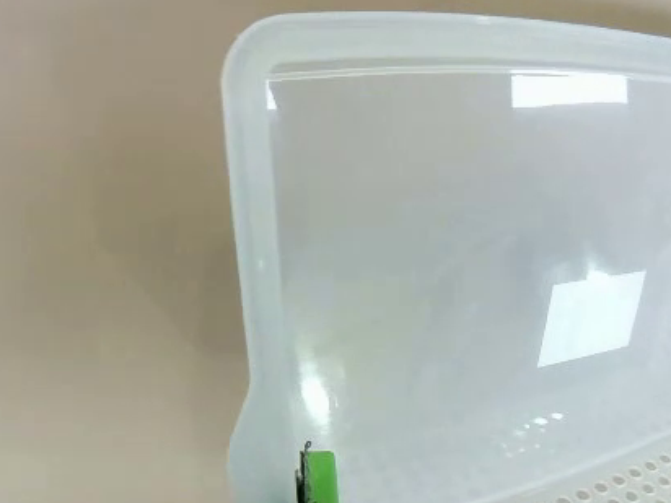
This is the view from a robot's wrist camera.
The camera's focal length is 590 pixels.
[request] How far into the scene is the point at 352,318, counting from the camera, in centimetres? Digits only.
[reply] 20.6
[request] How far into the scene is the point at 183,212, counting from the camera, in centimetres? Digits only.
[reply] 22.6
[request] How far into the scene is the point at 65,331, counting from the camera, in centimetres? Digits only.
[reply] 24.5
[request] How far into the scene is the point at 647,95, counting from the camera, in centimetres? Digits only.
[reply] 20.2
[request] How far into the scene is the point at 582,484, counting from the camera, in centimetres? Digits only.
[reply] 24.2
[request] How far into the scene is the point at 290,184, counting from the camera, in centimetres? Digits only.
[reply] 18.1
